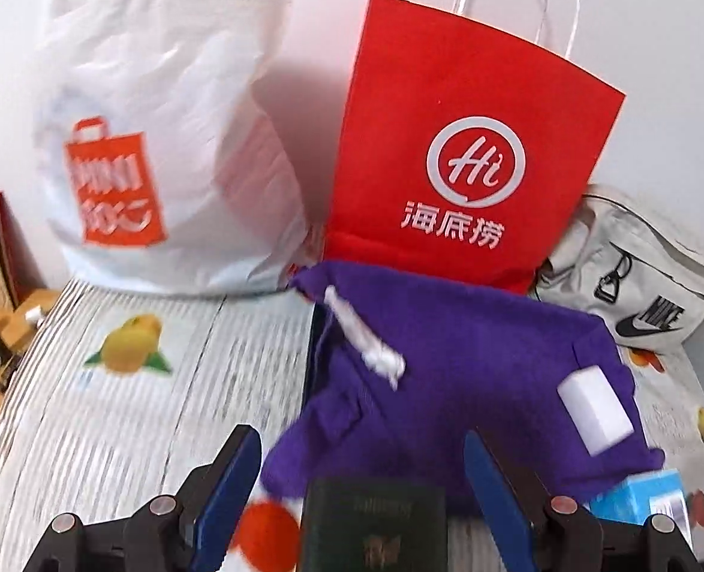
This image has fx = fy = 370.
Judging by depth only, is pixel (526, 72) nearer to the viewer than pixel (601, 274)?
Yes.
What's the length of the vector from pixel (589, 464) to pixel (526, 72)?
341 mm.
What is the distance between the camera and pixel (166, 219)?
231 mm.
Along the viewing direction, how far away is pixel (551, 192)?
294 mm.
What's the distance from my viewpoint to pixel (589, 464)?
258 mm.
Depth to pixel (367, 482), please.
173 mm.
